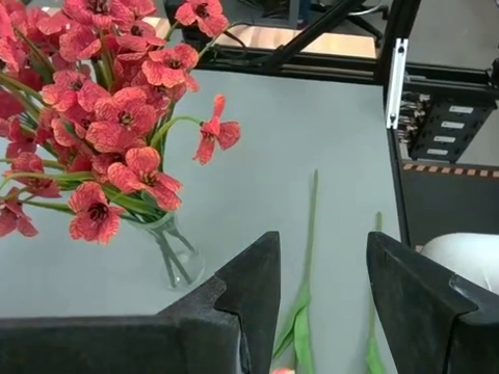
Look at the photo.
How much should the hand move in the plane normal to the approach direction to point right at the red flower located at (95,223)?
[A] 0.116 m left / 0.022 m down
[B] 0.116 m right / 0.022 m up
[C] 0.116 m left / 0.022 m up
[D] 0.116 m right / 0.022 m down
[A] 0.116 m left / 0.022 m down
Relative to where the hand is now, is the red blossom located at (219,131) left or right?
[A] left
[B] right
[A] left
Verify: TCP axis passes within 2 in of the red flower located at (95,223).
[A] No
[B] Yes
[A] No
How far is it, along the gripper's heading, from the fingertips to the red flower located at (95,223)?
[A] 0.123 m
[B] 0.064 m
[B] 0.064 m
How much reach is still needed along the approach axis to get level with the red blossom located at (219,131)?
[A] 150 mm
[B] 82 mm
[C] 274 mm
[B] 82 mm
